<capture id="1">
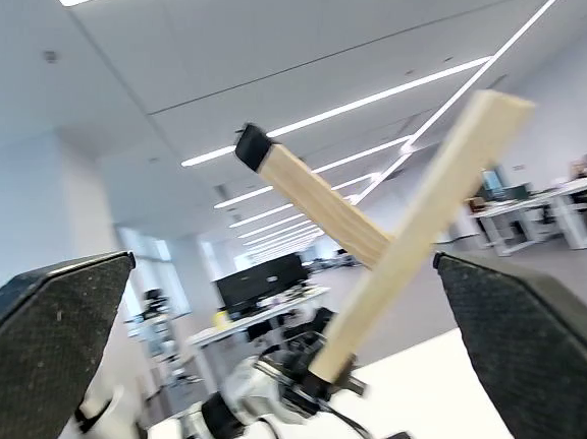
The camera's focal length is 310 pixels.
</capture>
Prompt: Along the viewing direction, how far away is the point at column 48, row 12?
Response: around 171.5 centimeters

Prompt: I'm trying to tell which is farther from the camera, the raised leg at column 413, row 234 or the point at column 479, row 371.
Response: the raised leg at column 413, row 234

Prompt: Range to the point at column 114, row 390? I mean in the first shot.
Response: around 36.0 centimeters

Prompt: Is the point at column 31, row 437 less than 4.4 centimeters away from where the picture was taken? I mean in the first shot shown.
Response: nope

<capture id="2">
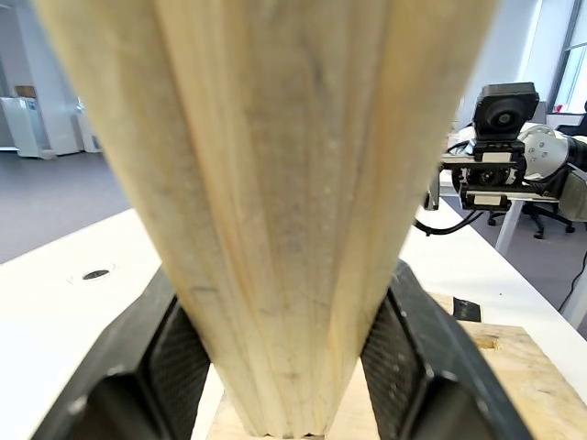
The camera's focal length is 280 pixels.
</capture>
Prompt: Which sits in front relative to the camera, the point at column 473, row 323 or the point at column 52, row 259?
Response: the point at column 473, row 323

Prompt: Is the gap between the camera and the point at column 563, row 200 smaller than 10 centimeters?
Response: nope

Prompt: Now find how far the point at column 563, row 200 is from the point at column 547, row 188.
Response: around 3.0 centimeters

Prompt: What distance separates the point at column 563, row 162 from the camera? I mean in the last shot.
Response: around 30.5 centimeters

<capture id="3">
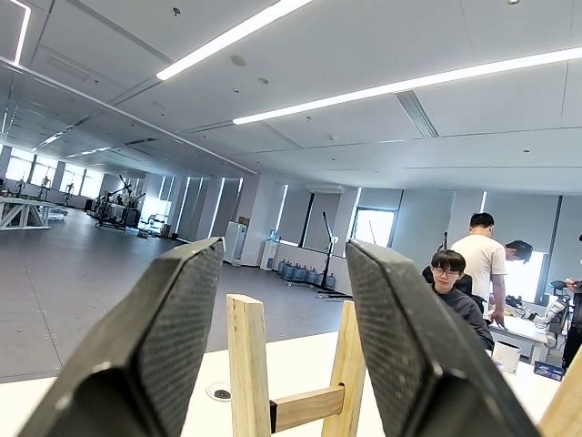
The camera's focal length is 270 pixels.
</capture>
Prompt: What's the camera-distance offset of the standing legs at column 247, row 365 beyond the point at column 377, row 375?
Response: around 11.8 centimeters

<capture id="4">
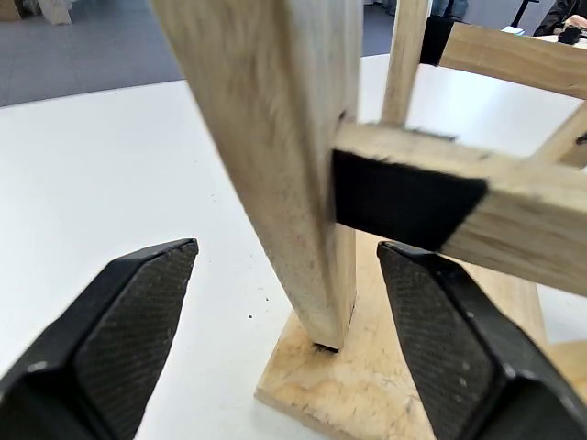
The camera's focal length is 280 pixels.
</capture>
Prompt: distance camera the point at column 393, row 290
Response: around 7.7 centimeters

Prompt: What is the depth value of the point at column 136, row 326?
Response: around 6.4 centimeters

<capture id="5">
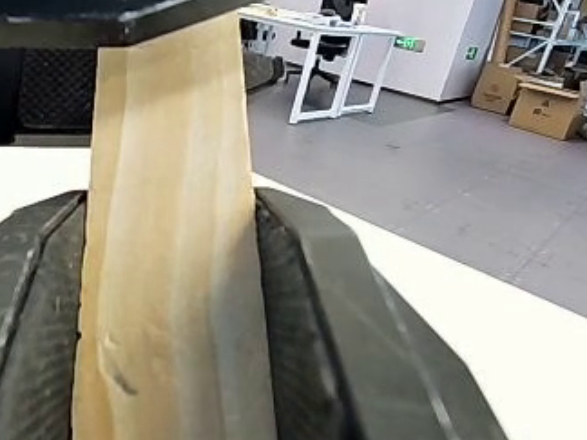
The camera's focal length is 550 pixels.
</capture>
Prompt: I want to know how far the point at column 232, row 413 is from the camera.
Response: around 8.0 centimeters

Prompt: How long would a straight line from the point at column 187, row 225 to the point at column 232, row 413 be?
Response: around 2.8 centimeters

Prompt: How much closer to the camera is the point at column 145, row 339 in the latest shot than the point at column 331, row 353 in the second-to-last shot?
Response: 6.8 centimeters

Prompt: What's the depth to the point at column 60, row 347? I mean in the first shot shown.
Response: around 6.7 centimeters

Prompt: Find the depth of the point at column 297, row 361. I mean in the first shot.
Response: around 34.8 centimeters

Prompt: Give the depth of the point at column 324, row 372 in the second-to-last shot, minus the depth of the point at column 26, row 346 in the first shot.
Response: 8.3 centimeters

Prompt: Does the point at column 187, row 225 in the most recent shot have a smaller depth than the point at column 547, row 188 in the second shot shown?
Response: yep

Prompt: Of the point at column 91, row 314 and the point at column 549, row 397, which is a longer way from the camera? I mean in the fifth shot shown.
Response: the point at column 549, row 397

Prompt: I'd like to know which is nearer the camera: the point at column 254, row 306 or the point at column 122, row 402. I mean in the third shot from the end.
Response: the point at column 122, row 402

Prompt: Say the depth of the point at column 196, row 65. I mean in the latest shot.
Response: around 8.9 centimeters

